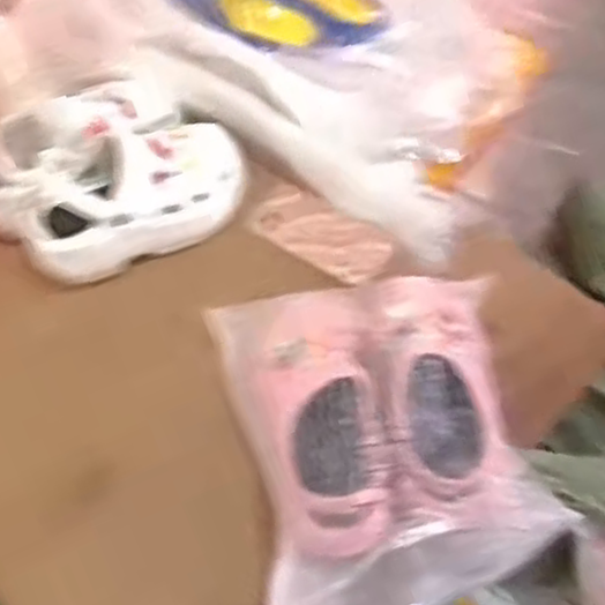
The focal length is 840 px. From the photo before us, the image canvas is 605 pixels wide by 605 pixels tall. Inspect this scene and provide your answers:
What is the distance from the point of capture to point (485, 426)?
74.3 centimetres

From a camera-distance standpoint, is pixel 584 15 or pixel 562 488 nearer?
pixel 562 488

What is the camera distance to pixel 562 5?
84.73 inches

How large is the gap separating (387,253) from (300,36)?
0.31 metres

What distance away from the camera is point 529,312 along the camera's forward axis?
3.357 ft

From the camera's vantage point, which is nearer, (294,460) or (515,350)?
(294,460)

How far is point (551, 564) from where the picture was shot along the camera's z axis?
0.92m

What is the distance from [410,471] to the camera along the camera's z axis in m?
0.72

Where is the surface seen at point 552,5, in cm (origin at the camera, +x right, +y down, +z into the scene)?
(60.0, -70.3, 213.9)

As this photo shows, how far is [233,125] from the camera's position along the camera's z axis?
3.290 feet

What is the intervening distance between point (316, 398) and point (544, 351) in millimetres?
405

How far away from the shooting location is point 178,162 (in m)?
0.92

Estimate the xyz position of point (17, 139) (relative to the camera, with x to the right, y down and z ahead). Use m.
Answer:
(-0.287, -0.161, 0.875)

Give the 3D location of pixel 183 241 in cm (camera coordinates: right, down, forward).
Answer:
(-12.9, -6.2, 92.5)

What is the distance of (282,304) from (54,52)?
1.426 ft

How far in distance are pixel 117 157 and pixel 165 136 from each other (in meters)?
0.06

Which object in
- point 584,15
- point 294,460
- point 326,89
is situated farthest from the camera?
point 584,15

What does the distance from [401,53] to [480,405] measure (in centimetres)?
51.0

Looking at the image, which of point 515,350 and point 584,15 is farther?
point 584,15

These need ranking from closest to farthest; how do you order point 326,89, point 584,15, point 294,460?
point 294,460
point 326,89
point 584,15

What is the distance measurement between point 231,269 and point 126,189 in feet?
0.49

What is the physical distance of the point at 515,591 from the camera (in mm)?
910

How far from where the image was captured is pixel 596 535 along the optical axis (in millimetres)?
803
